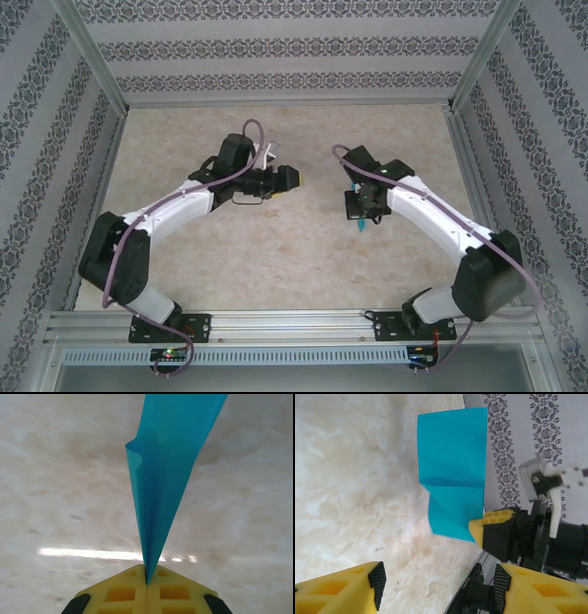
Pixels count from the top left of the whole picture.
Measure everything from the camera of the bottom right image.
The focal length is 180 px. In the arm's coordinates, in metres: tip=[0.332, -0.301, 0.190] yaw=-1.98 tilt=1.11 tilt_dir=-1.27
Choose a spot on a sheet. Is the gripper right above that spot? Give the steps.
Sheet: at (453, 463)
Spot straight below the gripper: (301, 552)
Error right in the picture ≈ 0.115 m
Error up in the picture ≈ 0.113 m
Picture right, in the arm's axes = (cos(yaw), sin(yaw)) = (cos(-1.98), sin(-1.98)) = (-0.398, -0.917)
Picture up, in the arm's axes = (-sin(yaw), cos(yaw)) = (0.917, -0.398)
Move = error right · picture right + error up · picture up = 0.115 · (-0.398, -0.917) + 0.113 · (0.917, -0.398) = (0.058, -0.150) m
Goal = tip + move = (0.332, -0.301) + (0.058, -0.150) = (0.390, -0.451) m
Distance to move = √(0.058² + (-0.150)²) = 0.161 m
Lined up (within 0.02 m)? 0.161 ≥ 0.02, so no
